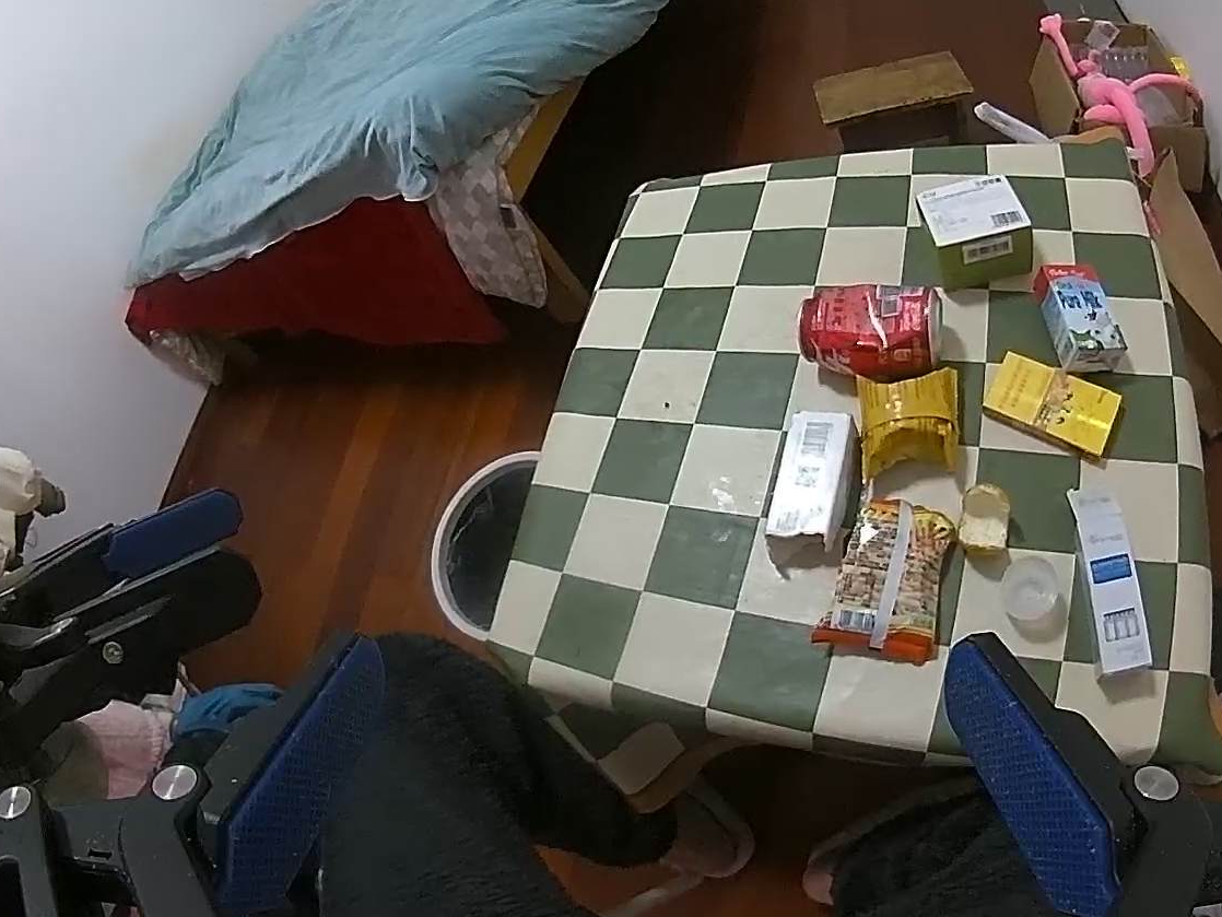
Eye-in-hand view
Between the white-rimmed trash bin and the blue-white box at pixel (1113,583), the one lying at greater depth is the white-rimmed trash bin.
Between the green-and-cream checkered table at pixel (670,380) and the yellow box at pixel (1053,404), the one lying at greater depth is the green-and-cream checkered table.
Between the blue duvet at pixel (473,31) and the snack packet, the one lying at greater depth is the blue duvet.
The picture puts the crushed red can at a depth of 488mm.
